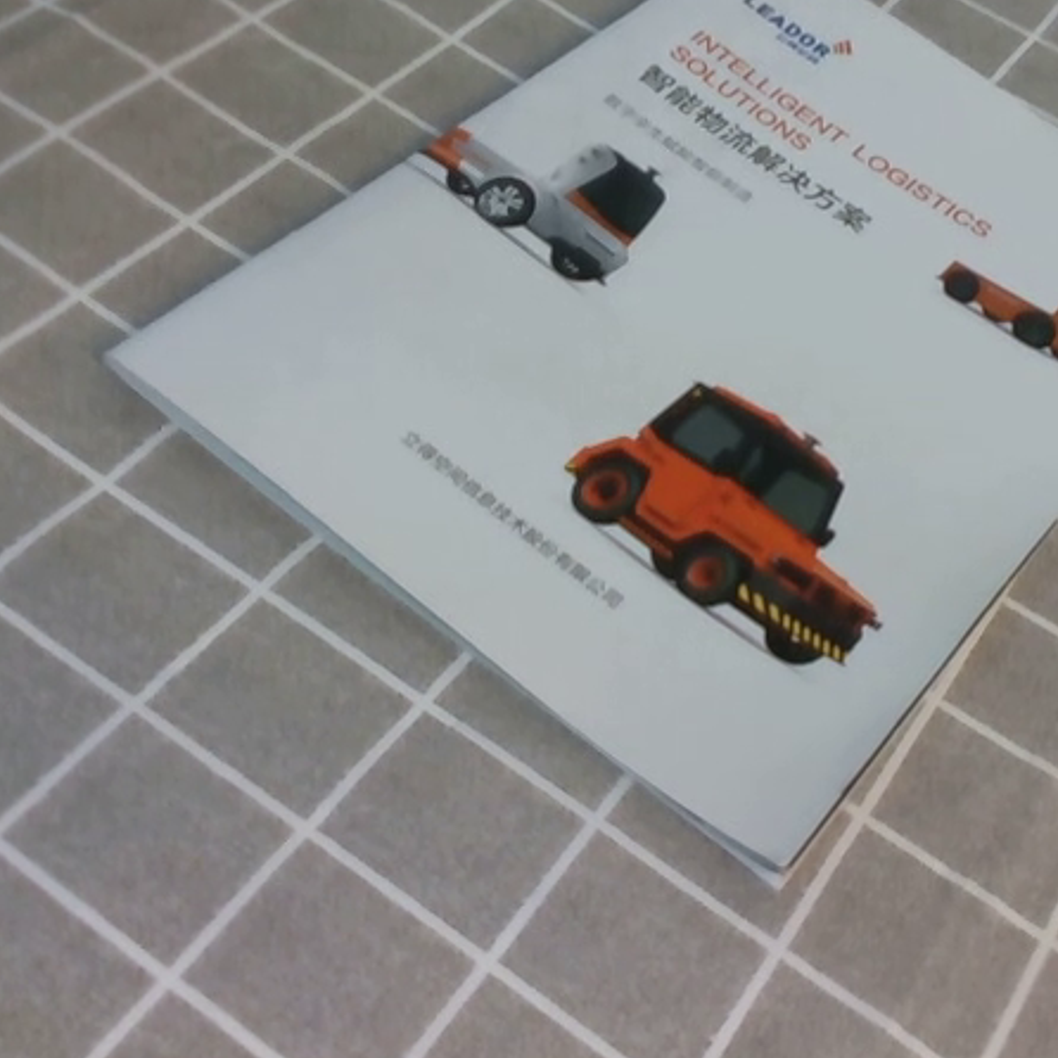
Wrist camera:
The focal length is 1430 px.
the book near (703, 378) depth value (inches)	16.1
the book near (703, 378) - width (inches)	8.5
